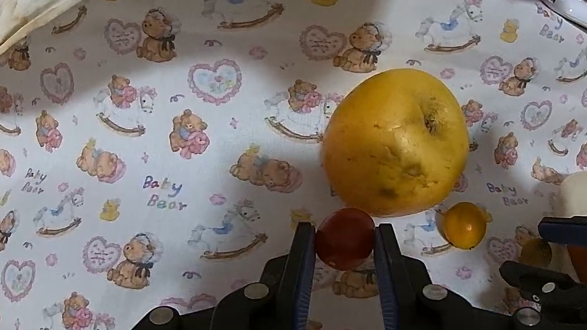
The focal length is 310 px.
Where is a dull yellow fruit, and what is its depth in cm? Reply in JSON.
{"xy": [394, 143], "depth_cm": 15.2}
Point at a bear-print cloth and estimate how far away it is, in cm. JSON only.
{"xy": [130, 163], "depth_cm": 19.3}
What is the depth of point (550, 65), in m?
0.210
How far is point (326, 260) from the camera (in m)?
0.117
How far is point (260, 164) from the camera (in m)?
0.214
